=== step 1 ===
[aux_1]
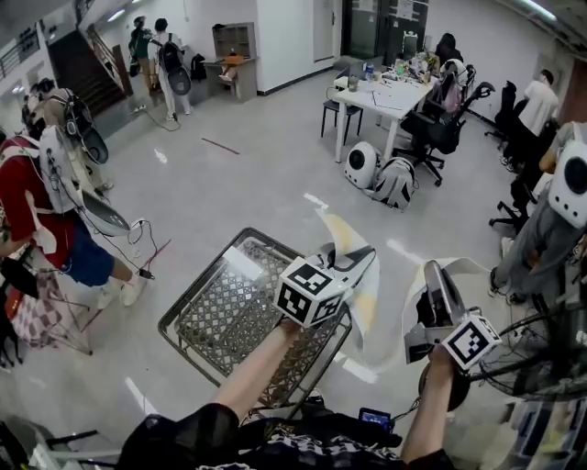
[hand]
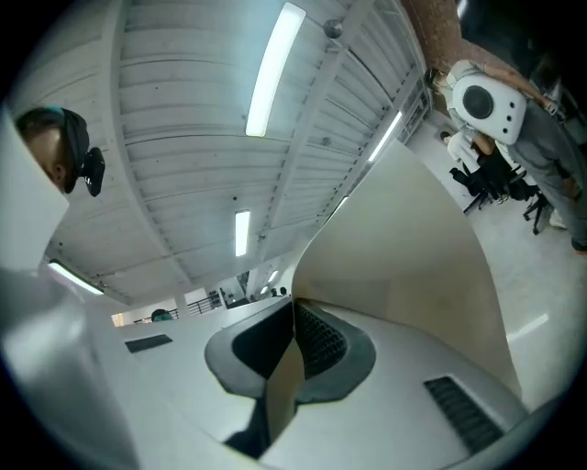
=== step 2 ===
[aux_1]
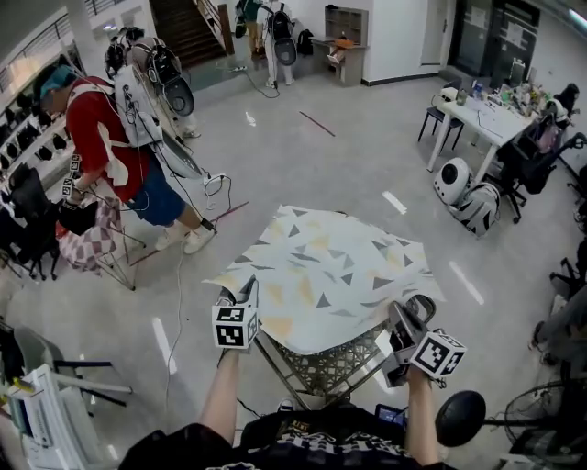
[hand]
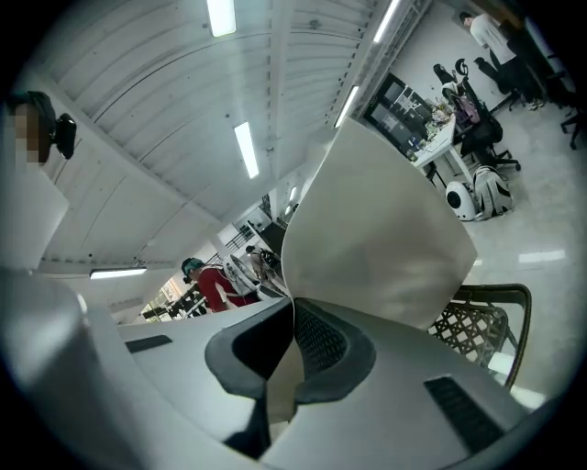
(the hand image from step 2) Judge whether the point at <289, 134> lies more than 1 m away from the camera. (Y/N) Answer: Y
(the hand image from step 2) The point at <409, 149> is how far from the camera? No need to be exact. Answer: The point at <409, 149> appears at a camera distance of 1.3 m.
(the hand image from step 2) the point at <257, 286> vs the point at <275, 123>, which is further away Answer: Measured from the camera, the farther of the point at <257, 286> and the point at <275, 123> is the point at <275, 123>.
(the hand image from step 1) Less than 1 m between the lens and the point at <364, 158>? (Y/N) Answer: N
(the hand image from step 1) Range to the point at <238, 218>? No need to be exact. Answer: In camera coordinates, the point at <238, 218> has a depth of 1.9 m.
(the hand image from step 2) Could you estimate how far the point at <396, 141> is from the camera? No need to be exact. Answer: The estimated depth of the point at <396, 141> from the camera is 3.7 m.
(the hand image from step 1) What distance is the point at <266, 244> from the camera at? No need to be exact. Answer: The camera is separated from the point at <266, 244> by 3.6 m.
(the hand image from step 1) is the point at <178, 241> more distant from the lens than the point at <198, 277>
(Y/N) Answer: N
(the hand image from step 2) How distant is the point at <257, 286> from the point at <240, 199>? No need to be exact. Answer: The real-world distance between the point at <240, 199> and the point at <257, 286> is approximately 3.2 m.
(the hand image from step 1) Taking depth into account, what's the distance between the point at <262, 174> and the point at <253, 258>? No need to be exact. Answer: distance from the point at <262, 174> to the point at <253, 258> is roughly 3.0 m
